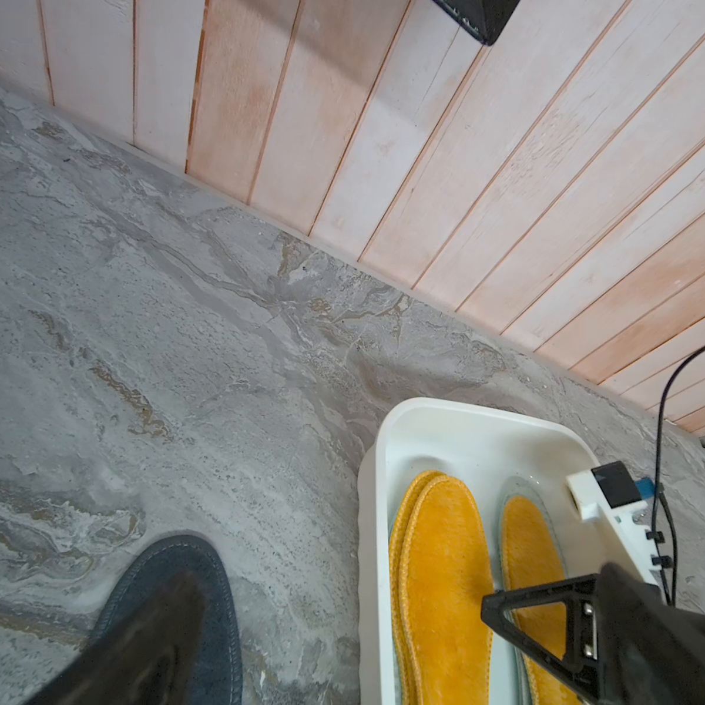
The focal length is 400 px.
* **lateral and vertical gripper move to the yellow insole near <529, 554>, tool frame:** 4.5 inches to the right, then 8.2 inches down.
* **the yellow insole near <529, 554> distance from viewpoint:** 13.6 inches.
